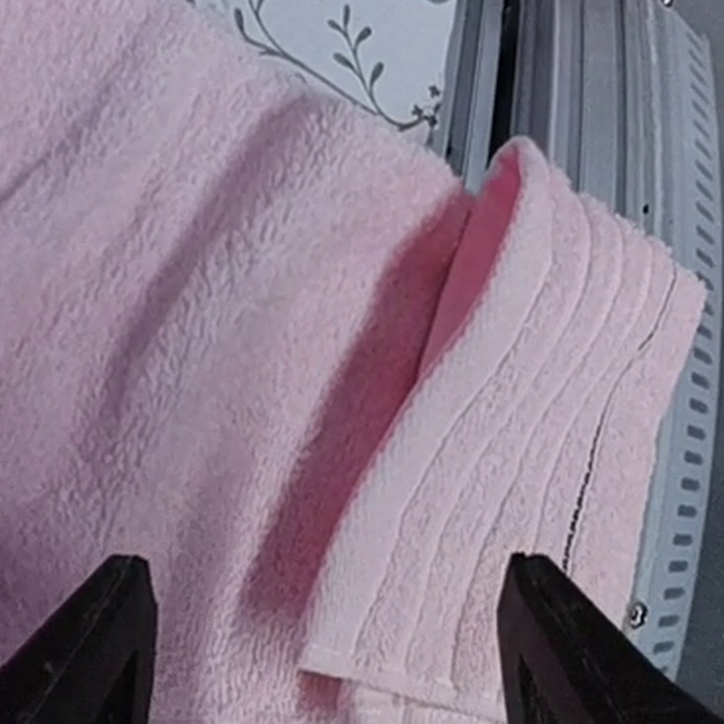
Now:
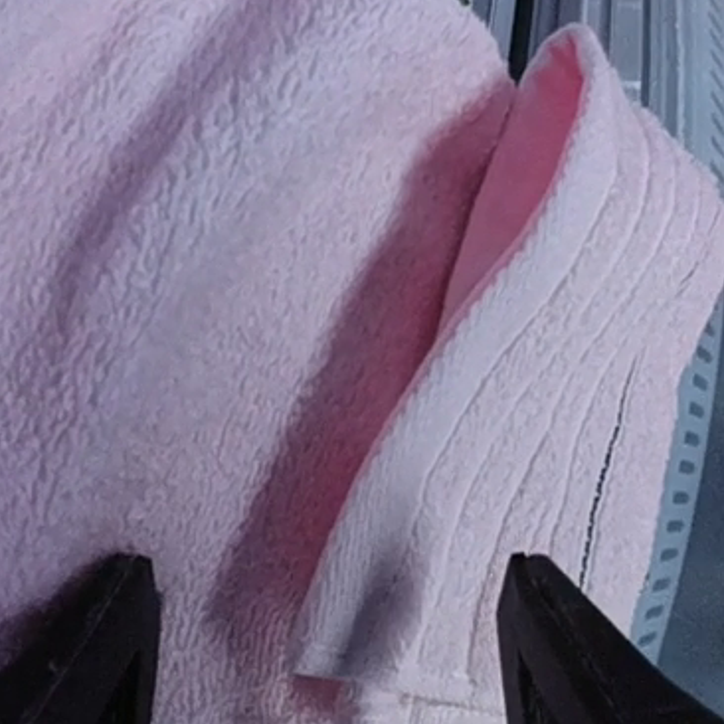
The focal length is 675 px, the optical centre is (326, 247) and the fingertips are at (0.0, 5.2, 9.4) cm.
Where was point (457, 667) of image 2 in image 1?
[442, 675]
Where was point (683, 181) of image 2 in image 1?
[631, 257]
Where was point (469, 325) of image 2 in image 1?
[423, 397]
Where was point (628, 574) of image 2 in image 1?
[608, 604]
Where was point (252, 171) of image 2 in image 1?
[244, 296]
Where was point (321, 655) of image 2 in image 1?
[317, 653]
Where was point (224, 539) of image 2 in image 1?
[244, 568]
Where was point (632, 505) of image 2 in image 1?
[607, 541]
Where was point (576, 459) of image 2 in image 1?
[547, 502]
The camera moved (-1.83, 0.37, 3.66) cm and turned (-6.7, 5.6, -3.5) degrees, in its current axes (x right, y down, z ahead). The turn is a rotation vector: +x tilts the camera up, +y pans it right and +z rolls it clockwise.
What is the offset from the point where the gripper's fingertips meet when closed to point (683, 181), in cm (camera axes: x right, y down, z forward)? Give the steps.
Match in image 1: (631, 257)
Lens distortion: too large to triangulate
Depth by eye ≈ 14.7 cm
Right of the camera ≈ 8.6 cm
Down from the camera ≈ -1.6 cm
Offset = (right, down, depth) − fingertips = (8.6, -1.6, 14.7) − (0.0, 5.2, 9.4) = (8.6, -6.8, 5.3) cm
Is that point where the fingertips would close? no
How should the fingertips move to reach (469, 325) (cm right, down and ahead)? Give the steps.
Match in image 1: (423, 397)
Lens distortion: small
With the camera's turn undone = (423, 397) rotated by (6.7, -5.6, 3.5) degrees = (348, 318)
Shift in x = 348 − 469 = -121 px
Pixels from centre = 348 − 326 = 22 px
Depth = (focal length × move right − pixels from centre × move ahead) / shift = (675 × (-1.83) − 22 × 3.66) / (-121) = (-1235.25 − 80.52) / (-121) = -1315.77 / (-121) = 10.9 cm
Right of the camera = (x − centre x) × depth / focal length = (469 − 326) × 10.9 / 675 = 2.3 cm
Down from the camera = (y − centre y) × depth / focal length = (325 − 247) × 10.9 / 675 = 1.3 cm
Offset = (right, down, depth) − fingertips = (2.3, 1.3, 10.9) − (0.0, 5.2, 9.4) = (2.3, -3.9, 1.5) cm
Is that point where the fingertips would close? no
